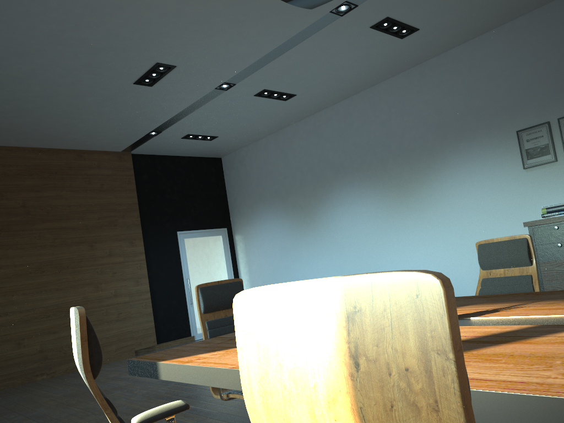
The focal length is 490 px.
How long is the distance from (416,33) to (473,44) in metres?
0.96

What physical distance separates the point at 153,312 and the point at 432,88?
6.10 metres

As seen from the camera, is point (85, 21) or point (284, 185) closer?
point (85, 21)

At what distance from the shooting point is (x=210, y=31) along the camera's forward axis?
514cm

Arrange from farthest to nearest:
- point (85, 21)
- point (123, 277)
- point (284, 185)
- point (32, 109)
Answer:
point (284, 185), point (123, 277), point (32, 109), point (85, 21)

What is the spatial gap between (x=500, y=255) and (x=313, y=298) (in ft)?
9.65

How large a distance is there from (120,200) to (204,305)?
609cm

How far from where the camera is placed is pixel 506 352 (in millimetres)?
1446

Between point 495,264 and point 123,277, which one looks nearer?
point 495,264

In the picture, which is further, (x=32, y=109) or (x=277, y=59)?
(x=32, y=109)

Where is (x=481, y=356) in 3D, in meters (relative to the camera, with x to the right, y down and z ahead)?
(0.59, 0.36, 1.44)

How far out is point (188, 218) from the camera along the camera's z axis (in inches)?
388

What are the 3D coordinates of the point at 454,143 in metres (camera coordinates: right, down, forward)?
(2.36, -1.24, 6.66)

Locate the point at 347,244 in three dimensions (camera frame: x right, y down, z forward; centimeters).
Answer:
(110, 18, 817)

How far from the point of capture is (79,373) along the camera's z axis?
7.66 metres

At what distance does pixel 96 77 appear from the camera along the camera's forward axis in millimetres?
5812

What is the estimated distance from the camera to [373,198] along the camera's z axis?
7719 millimetres

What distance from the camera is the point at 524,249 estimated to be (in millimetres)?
3125

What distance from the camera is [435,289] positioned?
538 mm

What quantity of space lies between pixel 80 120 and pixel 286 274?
4.47 m

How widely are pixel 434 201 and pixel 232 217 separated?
15.7ft

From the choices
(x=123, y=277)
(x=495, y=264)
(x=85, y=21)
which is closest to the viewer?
(x=495, y=264)

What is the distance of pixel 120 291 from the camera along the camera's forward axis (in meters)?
8.59
